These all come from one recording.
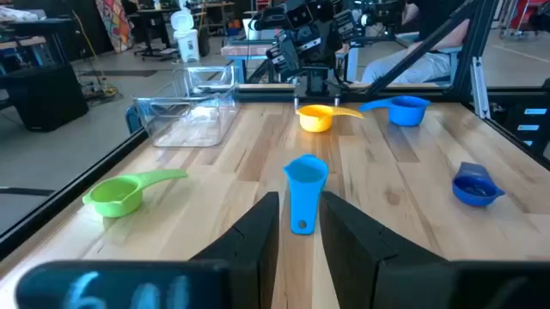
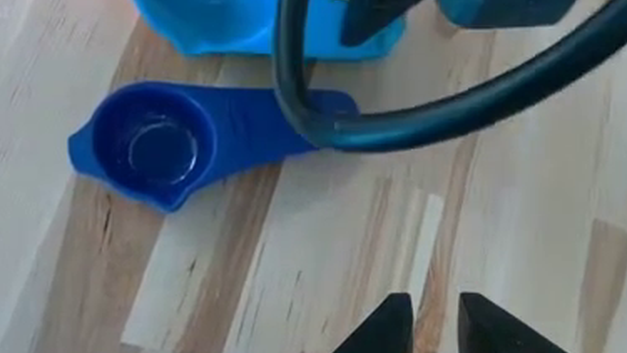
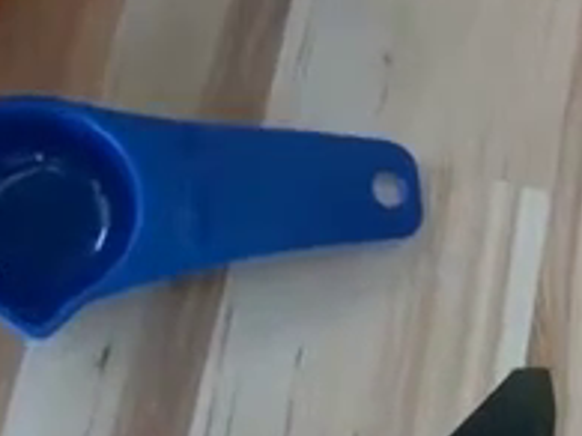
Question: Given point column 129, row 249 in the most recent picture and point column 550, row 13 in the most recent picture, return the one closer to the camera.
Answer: point column 129, row 249 in the most recent picture

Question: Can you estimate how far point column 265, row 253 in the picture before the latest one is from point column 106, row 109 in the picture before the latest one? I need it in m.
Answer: 0.093

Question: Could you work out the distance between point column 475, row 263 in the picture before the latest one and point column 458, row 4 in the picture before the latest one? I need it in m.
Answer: 0.161

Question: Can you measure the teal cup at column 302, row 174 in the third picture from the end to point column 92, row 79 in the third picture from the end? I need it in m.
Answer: 5.112

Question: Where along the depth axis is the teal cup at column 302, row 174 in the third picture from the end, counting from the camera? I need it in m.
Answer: 0.418

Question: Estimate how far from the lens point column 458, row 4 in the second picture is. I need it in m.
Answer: 0.163

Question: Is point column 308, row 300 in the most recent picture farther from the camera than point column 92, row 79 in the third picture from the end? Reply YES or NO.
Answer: NO.

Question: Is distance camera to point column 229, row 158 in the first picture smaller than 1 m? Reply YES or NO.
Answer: YES.

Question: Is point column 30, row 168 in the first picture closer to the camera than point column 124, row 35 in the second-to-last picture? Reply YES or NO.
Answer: NO.

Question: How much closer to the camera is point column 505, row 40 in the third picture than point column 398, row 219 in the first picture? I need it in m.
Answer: 0.059

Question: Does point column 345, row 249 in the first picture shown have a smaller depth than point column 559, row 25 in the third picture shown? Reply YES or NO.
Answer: YES.

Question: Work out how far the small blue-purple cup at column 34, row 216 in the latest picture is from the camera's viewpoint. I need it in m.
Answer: 0.268

